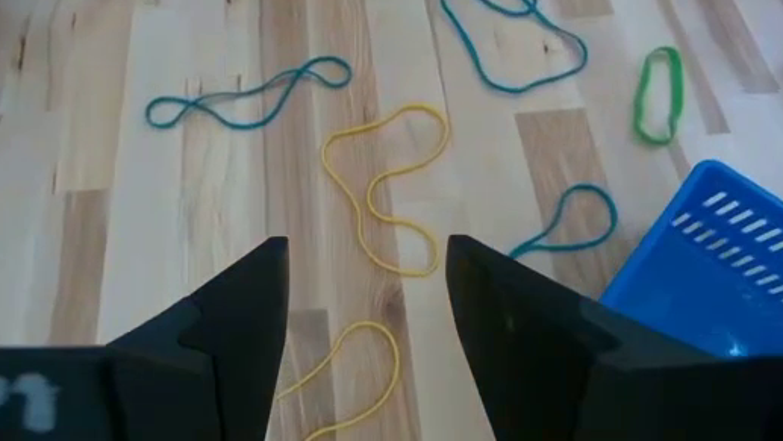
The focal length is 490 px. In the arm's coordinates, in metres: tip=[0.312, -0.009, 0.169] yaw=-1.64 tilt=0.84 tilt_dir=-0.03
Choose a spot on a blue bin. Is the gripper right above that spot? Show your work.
Blue bin: at (709, 284)
Where the gripper would land: (359, 360)
Error right in the picture ~ 0.195 m
Error up in the picture ~ 0.039 m
Picture right, in the arm's axes = (cos(yaw), sin(yaw)) = (cos(-1.64), sin(-1.64)) = (-0.069, -0.998)
Picture up, in the arm's axes = (-sin(yaw), cos(yaw)) = (0.998, -0.069)
Move = error right * picture right + error up * picture up = 0.195 * (-0.069, -0.998) + 0.039 * (0.998, -0.069) = (0.025, -0.197) m
Target = tip + move = (0.312, -0.009) + (0.025, -0.197) = (0.337, -0.206) m
Length of the move = sqrt(0.025**2 + (-0.197)**2) = 0.199 m
Lined up (within 0.02 m)? 0.199 >= 0.02, so no
